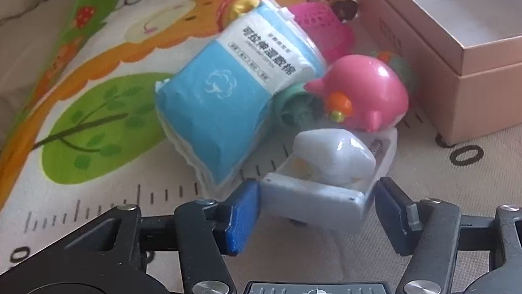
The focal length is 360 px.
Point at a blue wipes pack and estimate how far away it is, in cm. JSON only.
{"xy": [229, 89], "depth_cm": 20.3}
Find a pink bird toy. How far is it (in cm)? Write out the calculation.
Position in the image: (363, 89)
Edge pixels: (334, 63), (392, 126)
Span in the image = sqrt((392 - 334)^2 + (126 - 63)^2) = 86 px
Real span: about 4.6 cm
Distance from the camera = focal length * real span / span in the image = 360 * 4.6 / 86 = 19.3 cm
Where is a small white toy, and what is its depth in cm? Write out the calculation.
Position in the image: (332, 161)
Edge pixels: (314, 224), (337, 128)
Span in the image = sqrt((337 - 314)^2 + (224 - 128)^2) = 99 px
Real span: about 4.0 cm
Distance from the camera = focal length * real span / span in the image = 360 * 4.0 / 99 = 14.5 cm
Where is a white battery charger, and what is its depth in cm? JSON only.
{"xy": [315, 194], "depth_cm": 13.5}
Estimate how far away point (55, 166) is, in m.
0.233
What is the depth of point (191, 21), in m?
0.406
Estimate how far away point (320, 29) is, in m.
0.304
